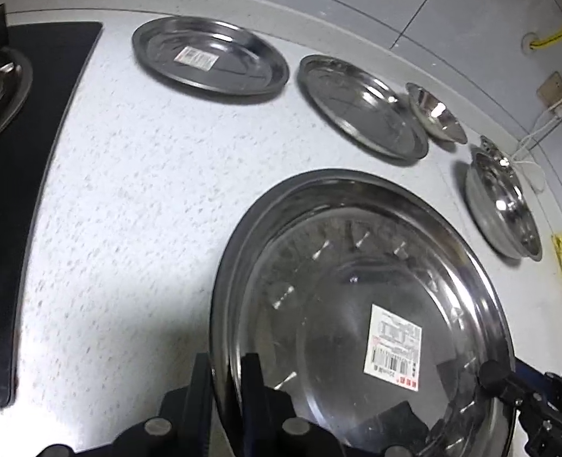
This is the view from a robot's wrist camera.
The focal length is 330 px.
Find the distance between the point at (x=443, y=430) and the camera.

approx. 0.152 m

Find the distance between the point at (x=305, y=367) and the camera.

approx. 0.138 m

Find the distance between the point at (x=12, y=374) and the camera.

approx. 0.112 m

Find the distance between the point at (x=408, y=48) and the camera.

approx. 0.474 m

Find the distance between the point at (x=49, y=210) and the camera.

approx. 0.170 m

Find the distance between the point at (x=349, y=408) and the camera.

approx. 0.138 m

